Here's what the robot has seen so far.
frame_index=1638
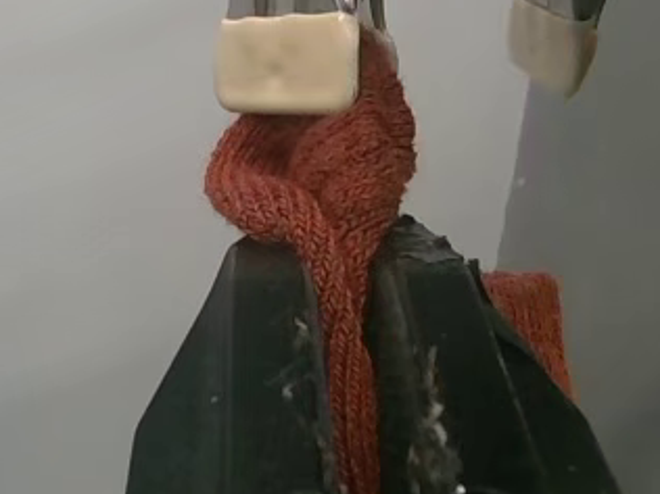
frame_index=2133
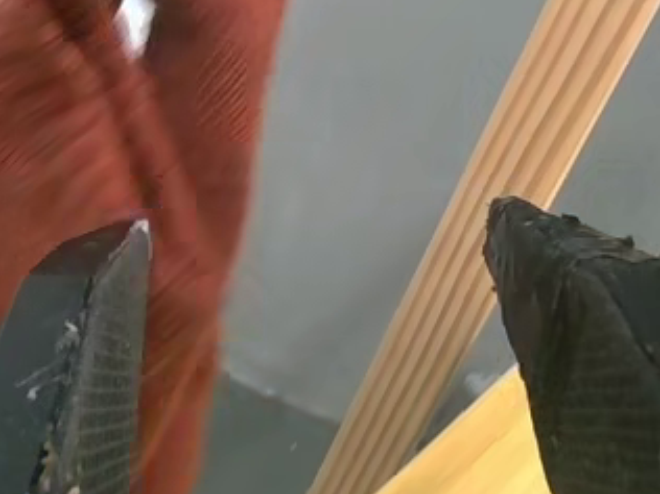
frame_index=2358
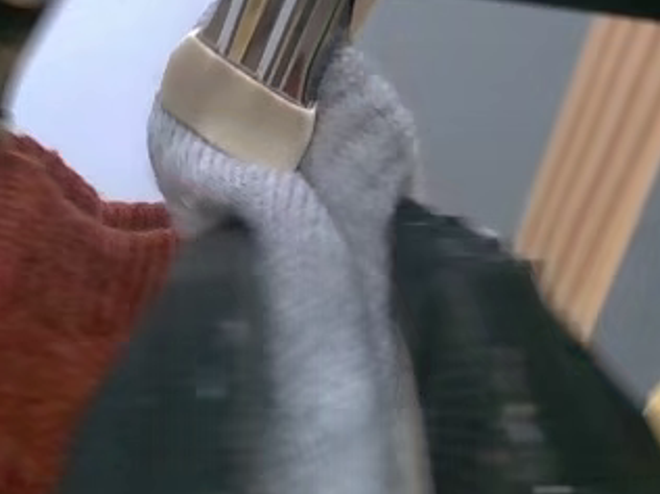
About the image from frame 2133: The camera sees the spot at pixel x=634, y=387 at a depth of 7.1 centimeters.
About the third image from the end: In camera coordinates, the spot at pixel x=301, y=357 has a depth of 6.7 centimeters.
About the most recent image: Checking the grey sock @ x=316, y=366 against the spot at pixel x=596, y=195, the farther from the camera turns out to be the spot at pixel x=596, y=195.
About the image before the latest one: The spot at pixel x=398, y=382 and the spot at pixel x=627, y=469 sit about 42.4 centimeters from each other.
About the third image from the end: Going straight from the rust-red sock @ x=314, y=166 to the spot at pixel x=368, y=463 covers 3.2 centimeters.
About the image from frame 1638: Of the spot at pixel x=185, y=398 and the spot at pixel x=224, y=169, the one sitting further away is the spot at pixel x=224, y=169.
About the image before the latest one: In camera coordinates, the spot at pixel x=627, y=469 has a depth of 7.3 centimeters.
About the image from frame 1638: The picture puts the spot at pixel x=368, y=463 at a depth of 7.4 centimeters.
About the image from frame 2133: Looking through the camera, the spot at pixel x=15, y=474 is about 5.8 centimeters away.
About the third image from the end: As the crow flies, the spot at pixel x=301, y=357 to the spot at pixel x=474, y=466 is 1.5 centimeters.
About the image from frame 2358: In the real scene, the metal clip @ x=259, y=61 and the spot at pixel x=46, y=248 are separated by 3.6 centimeters, point to point.
